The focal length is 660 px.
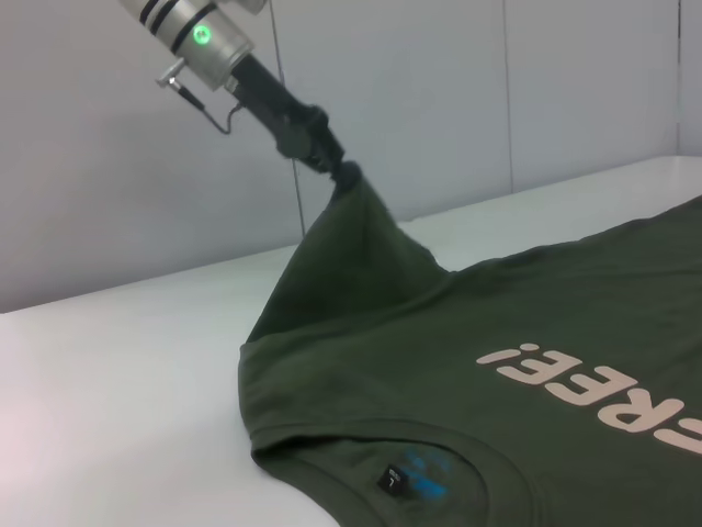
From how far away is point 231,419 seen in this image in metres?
0.448

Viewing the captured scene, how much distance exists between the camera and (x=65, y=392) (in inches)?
20.74

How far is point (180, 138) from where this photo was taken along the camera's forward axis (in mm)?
855

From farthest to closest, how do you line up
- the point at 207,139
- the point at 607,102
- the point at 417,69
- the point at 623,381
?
the point at 607,102, the point at 417,69, the point at 207,139, the point at 623,381

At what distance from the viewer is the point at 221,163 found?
0.885 meters

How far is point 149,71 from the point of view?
2.694 feet

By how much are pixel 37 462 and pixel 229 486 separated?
0.466 ft

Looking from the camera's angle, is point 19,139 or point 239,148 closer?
point 19,139

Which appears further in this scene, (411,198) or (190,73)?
(411,198)

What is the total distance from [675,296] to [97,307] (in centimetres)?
58.4

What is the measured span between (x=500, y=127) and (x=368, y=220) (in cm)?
56.4

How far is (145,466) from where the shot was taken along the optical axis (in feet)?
1.335

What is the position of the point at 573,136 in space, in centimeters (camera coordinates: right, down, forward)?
(37.4, -22.4, 116.2)

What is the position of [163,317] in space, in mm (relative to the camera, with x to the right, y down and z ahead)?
(-197, 53, 680)

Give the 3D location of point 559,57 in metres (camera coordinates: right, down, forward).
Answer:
(0.335, -0.344, 1.110)

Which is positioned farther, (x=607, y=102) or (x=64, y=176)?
(x=607, y=102)

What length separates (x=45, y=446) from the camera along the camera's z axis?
0.446 meters

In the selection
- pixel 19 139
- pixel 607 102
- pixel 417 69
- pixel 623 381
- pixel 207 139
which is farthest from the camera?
pixel 607 102

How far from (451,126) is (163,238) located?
471 millimetres

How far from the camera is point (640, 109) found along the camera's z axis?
1215 millimetres

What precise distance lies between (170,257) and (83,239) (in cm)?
10.7

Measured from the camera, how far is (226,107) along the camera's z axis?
0.875 m

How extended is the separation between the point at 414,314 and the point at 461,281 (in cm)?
8.1
